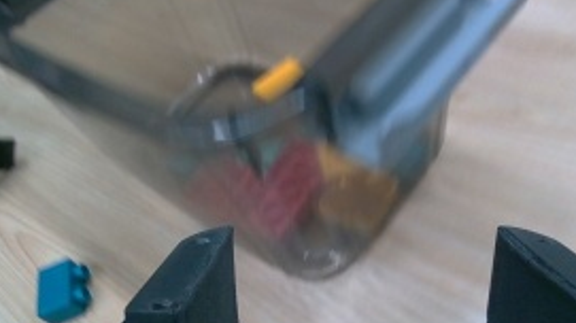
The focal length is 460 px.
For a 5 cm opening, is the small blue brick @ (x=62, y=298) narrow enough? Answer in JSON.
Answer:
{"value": true}
